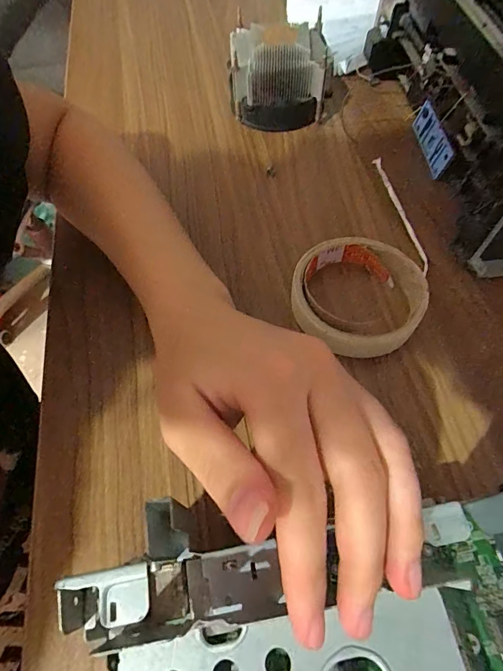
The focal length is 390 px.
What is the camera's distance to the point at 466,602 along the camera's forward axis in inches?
7.24

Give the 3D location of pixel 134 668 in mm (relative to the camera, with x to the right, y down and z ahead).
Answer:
(-44, 125, 146)

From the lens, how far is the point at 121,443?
232mm

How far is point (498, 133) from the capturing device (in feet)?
0.792

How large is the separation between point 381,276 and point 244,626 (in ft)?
0.749

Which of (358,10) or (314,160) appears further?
(358,10)

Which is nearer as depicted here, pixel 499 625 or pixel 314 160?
pixel 499 625

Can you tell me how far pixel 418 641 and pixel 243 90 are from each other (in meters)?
0.404

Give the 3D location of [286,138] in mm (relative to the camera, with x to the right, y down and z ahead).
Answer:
(33, -186, 369)

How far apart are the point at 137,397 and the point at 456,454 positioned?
19.5 cm

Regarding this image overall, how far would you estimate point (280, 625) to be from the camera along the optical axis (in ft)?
0.499

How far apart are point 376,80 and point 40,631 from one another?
20.62 inches

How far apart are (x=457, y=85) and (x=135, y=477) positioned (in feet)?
1.091

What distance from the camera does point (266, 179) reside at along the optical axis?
350 millimetres

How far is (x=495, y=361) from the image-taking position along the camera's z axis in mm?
257

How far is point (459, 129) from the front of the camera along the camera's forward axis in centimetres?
29.3

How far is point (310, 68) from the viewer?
34.1 centimetres

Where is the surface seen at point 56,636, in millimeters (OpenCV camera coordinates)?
(-93, 144, 187)

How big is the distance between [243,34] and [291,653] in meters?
0.466

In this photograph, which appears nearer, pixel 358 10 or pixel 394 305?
pixel 394 305

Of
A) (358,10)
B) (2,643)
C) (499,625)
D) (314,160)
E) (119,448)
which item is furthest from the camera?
(358,10)

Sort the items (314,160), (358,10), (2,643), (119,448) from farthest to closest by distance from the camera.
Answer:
(358,10)
(314,160)
(2,643)
(119,448)

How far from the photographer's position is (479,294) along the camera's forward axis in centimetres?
27.9
